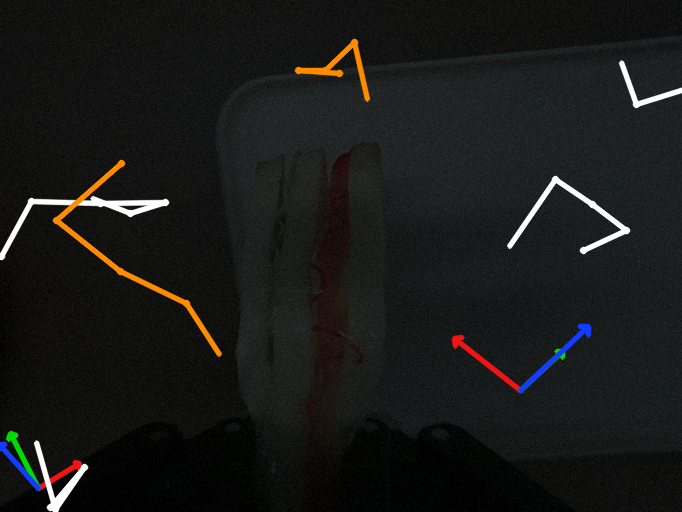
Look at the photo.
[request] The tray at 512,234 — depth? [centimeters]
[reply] 26.6 centimetres
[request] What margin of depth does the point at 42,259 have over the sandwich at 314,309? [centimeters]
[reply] 14.4 centimetres
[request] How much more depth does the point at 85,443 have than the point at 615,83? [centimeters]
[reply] 6.5 centimetres
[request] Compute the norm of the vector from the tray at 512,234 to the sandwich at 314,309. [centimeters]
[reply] 18.0 centimetres
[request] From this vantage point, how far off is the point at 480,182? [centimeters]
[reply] 25.9 centimetres
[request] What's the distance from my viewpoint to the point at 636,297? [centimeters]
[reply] 27.4 centimetres
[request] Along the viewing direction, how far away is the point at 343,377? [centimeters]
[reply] 12.6 centimetres
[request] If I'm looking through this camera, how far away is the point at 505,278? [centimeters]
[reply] 27.2 centimetres
